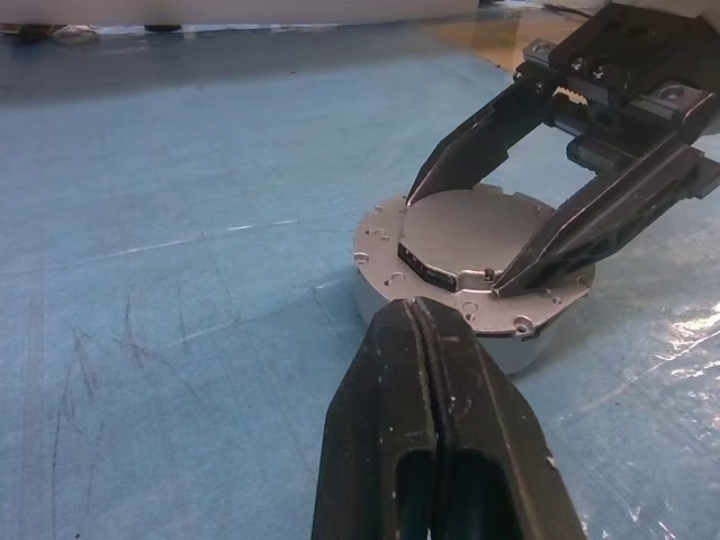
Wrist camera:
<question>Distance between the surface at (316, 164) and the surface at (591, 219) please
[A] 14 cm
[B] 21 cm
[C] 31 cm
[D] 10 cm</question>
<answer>B</answer>
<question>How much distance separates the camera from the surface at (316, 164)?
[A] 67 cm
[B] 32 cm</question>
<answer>B</answer>
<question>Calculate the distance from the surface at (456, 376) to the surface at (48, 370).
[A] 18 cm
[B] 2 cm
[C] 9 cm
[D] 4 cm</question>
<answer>A</answer>
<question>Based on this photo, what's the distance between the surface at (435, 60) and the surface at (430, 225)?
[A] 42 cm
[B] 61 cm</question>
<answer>A</answer>
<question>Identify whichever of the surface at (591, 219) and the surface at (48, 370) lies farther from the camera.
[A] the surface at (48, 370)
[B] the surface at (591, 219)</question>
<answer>A</answer>
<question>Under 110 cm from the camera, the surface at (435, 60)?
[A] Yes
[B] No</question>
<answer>A</answer>
